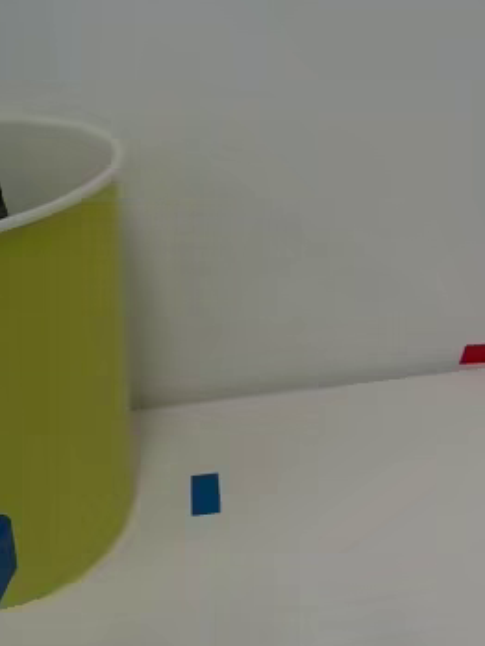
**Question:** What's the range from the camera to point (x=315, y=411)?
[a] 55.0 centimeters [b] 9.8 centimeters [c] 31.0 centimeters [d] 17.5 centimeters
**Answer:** a

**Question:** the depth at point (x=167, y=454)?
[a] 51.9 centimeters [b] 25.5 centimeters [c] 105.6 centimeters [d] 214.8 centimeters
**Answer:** a

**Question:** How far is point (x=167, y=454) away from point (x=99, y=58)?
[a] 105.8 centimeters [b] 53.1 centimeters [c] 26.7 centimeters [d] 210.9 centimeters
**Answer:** c

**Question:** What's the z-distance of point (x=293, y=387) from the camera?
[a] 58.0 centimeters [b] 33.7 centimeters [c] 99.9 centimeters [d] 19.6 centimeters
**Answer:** a

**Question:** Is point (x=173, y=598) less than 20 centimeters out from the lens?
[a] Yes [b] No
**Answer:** b

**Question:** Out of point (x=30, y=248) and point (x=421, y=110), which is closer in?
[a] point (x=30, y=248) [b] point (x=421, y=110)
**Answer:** a

